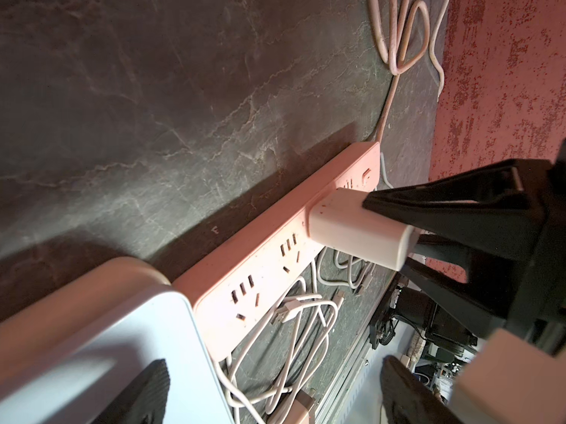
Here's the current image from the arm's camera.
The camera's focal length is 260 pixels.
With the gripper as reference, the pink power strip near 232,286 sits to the left.
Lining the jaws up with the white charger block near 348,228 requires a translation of 4.5 cm right and 1.7 cm up.
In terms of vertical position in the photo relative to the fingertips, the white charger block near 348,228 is further up.
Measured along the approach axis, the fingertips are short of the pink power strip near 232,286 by 4.4 cm.
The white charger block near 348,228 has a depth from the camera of 15.4 cm.
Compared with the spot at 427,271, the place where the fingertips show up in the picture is lower.
